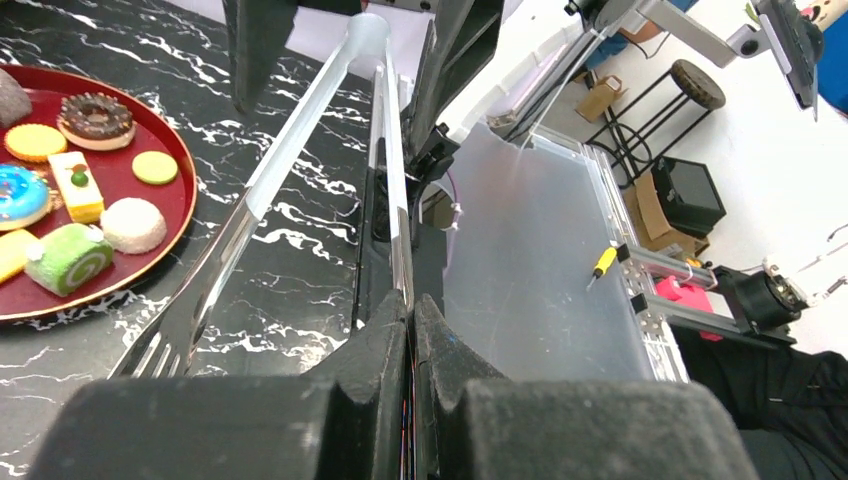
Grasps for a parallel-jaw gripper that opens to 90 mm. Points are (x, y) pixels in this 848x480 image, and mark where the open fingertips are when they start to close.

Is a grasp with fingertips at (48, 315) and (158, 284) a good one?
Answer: No

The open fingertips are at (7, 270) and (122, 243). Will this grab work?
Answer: Yes

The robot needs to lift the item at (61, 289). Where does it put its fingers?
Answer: [[35, 237], [105, 285]]

